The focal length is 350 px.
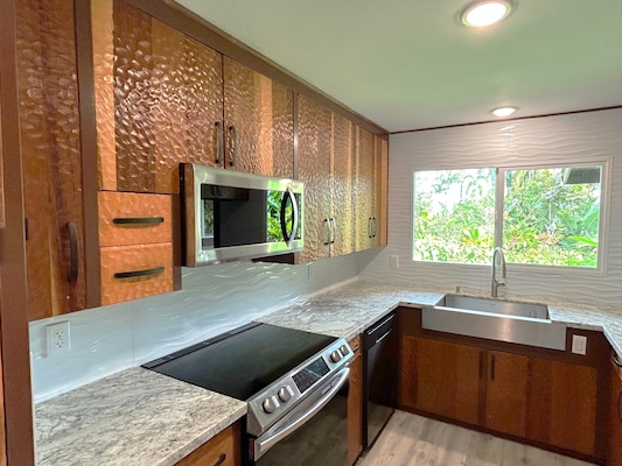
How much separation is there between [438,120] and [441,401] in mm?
2181

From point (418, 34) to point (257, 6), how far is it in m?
0.66

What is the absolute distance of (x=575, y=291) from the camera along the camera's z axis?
2557 millimetres

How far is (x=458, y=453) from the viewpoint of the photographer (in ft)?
7.36

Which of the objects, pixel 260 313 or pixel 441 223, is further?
pixel 441 223

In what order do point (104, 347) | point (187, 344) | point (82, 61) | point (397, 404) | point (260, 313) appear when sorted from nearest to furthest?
1. point (82, 61)
2. point (104, 347)
3. point (187, 344)
4. point (260, 313)
5. point (397, 404)

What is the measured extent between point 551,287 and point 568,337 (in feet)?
2.11

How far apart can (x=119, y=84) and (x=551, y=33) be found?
1.66 meters

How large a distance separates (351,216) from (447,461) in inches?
69.1

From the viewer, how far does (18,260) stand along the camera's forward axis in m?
0.68

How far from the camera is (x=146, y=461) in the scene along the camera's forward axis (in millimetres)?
969

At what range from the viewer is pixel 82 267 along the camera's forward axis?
1.06 metres

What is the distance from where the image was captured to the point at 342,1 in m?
1.26

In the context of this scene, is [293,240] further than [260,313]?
No

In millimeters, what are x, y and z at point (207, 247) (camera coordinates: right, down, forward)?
(-397, 57, 1378)

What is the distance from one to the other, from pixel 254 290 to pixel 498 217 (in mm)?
2064

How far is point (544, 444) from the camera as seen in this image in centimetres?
222

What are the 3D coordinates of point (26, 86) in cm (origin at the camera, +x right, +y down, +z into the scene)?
(-72, -37, 95)

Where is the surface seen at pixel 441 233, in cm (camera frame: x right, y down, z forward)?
(119, 1, 312)

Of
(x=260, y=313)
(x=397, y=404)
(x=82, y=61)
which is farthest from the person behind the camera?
(x=397, y=404)

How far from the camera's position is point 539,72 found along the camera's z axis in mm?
1810

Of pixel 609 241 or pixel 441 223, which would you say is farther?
pixel 441 223

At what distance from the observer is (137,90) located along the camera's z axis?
1202 millimetres
